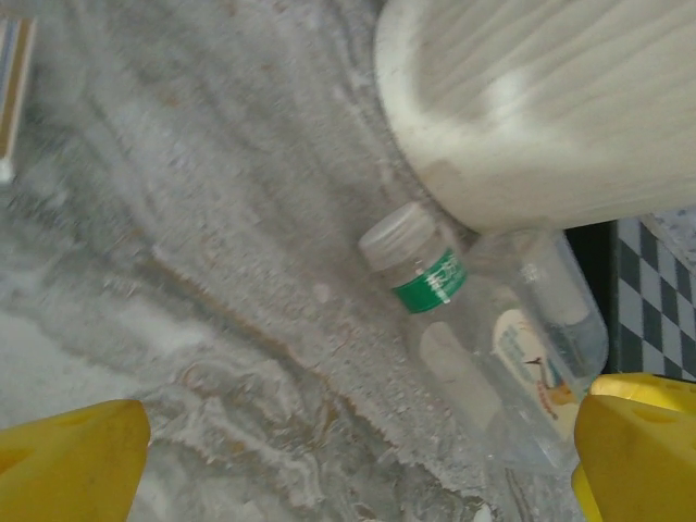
1. Is the offset between the white cap at <402, 233> and the gripper's pointing line larger than 0.011 metres?
yes
2. Would the bottle at <480, 345> have to shift to the right or to the left to be centred horizontally in the shot?
left
